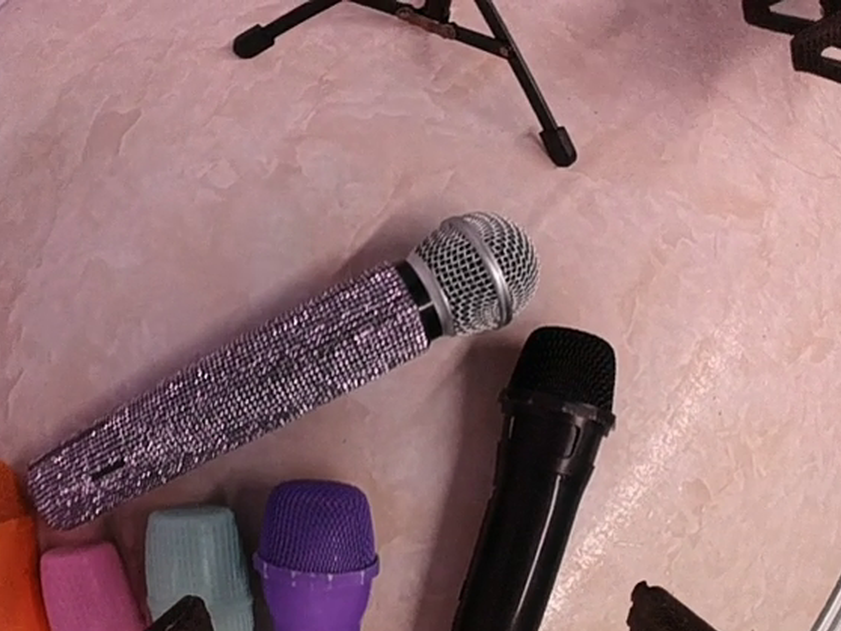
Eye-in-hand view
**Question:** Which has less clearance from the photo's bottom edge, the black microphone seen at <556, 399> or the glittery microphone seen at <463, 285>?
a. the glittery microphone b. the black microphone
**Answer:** b. the black microphone

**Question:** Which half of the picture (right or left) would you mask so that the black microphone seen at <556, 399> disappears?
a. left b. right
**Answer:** b. right

